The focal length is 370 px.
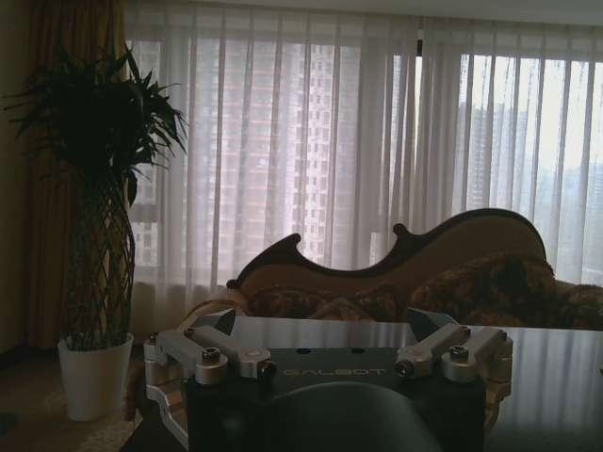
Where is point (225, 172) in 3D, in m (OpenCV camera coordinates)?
(-0.511, -0.391, 2.480)

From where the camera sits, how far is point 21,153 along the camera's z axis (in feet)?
7.377

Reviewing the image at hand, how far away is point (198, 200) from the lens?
248.4cm

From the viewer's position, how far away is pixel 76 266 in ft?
5.690

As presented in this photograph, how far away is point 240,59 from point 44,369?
2279 mm

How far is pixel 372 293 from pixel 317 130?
4.059ft

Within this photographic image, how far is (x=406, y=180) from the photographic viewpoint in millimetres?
2534

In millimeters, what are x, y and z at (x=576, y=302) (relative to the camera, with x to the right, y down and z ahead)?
(1167, 304, 1569)

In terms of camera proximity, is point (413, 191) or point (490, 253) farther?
point (413, 191)

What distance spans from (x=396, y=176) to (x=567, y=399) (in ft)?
7.200

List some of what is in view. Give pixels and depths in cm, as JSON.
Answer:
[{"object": "tabletop", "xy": [377, 332], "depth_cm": 63.8}]

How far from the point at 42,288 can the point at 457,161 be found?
282.2cm

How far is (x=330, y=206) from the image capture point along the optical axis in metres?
2.508

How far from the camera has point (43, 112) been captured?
170.6cm

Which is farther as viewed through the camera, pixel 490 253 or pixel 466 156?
pixel 466 156

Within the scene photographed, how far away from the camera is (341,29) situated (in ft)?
8.077

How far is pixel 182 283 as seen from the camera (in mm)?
2522
